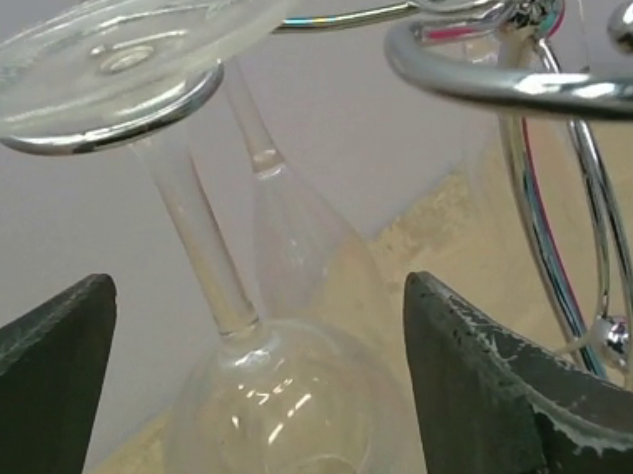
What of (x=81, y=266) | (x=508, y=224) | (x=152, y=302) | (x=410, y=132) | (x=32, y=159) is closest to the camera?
(x=32, y=159)

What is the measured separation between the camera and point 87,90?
0.108 metres

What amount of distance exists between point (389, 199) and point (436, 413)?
55.1 centimetres

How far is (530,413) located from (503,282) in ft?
1.578

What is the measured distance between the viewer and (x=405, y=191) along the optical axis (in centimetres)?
67.6

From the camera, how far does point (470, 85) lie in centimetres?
5.9

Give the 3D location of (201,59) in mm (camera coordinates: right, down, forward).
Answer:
(-19, -30, 107)

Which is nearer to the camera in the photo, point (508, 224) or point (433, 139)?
point (508, 224)

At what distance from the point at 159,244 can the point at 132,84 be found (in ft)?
1.395

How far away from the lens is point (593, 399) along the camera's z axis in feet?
0.267

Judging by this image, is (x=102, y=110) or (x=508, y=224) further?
(x=508, y=224)

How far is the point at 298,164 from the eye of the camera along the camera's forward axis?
585 millimetres

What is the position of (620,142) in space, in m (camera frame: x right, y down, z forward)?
(0.301, -0.094, 0.645)

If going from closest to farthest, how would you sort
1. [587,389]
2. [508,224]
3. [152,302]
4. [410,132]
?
1. [587,389]
2. [152,302]
3. [508,224]
4. [410,132]

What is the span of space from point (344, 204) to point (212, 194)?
0.146 m

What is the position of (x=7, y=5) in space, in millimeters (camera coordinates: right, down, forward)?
(-203, -152, 407)

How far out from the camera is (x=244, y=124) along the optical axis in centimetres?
53.9

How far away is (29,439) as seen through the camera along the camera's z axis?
0.333 ft

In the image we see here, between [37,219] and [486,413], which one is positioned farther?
[37,219]

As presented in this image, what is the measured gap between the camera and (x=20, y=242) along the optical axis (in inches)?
17.78

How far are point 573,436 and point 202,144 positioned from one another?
47.9 cm

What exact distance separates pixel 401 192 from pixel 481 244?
115 mm

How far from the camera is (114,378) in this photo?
0.522m
